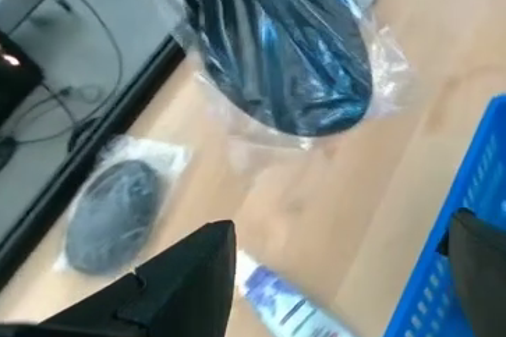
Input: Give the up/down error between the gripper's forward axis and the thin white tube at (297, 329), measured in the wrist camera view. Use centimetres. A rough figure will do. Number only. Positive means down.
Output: 12
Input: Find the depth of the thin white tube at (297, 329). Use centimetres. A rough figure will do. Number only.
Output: 25
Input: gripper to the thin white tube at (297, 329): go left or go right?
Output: left
